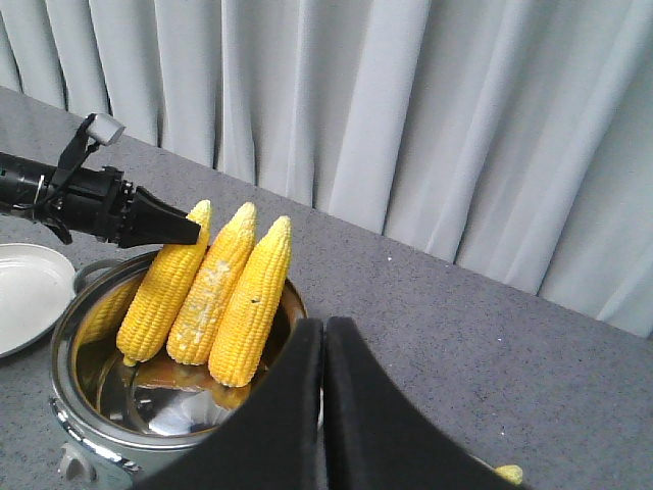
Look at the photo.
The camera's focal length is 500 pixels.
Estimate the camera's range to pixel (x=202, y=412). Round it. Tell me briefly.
Pixel (x=202, y=412) sits about 0.52 metres away.

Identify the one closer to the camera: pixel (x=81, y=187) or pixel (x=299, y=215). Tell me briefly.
Pixel (x=81, y=187), it seems.

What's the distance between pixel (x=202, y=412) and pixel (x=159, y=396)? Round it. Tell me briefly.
Close to 0.05 metres.

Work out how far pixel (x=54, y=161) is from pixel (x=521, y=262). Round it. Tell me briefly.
Looks like 0.80 metres.

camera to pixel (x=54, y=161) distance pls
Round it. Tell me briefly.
About 0.90 metres.

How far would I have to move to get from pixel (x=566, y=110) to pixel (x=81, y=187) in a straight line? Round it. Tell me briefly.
Around 0.54 metres.

